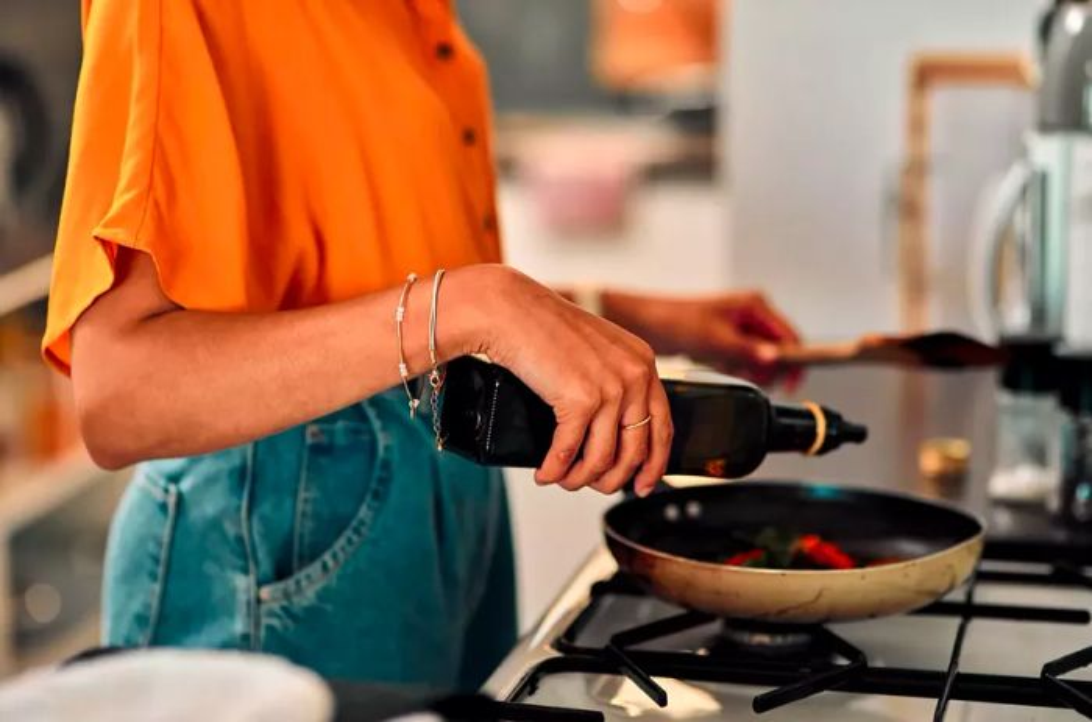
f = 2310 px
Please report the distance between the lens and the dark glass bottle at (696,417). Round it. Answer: 146 centimetres.
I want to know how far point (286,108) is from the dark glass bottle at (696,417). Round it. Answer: 39 centimetres.
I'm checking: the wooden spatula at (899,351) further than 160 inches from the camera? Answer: No.
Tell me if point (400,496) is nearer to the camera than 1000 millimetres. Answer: No.
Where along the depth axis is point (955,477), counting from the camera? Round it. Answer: 195 centimetres.
